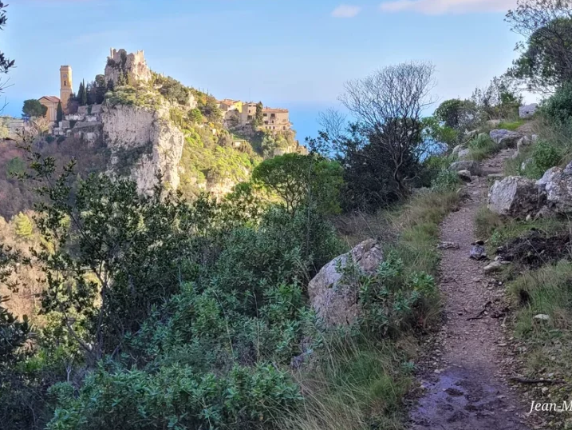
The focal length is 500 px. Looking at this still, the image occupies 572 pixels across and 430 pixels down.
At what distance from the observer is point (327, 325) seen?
4445mm

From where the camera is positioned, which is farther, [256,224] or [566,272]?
[256,224]

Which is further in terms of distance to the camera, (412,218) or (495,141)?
(495,141)

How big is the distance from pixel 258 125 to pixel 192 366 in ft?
200

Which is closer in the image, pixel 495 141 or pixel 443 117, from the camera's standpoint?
pixel 495 141

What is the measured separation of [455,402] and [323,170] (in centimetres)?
666

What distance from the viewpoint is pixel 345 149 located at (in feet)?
40.7

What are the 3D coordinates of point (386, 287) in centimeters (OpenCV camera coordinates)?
(95, 69, 473)

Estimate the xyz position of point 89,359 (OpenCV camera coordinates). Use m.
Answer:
(-2.43, 1.78, 6.10)

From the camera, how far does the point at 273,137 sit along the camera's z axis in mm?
58826

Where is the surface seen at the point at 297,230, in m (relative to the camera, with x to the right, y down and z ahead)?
(0.16, 0.23, 7.33)

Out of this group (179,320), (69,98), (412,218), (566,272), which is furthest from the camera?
(69,98)

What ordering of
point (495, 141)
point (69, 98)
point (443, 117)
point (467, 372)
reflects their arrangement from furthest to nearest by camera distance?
1. point (69, 98)
2. point (443, 117)
3. point (495, 141)
4. point (467, 372)

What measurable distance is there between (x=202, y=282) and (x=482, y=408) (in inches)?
165

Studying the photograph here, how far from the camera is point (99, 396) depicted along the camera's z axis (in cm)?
348

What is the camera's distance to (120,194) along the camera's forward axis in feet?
21.5

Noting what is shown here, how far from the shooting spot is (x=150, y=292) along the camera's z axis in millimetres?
6948

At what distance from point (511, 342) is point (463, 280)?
1557mm

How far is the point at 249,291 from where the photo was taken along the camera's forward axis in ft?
18.6

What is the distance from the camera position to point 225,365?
4374 millimetres

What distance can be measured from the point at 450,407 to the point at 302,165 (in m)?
6.40

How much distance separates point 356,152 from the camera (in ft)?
39.9

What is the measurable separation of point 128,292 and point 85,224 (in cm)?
114
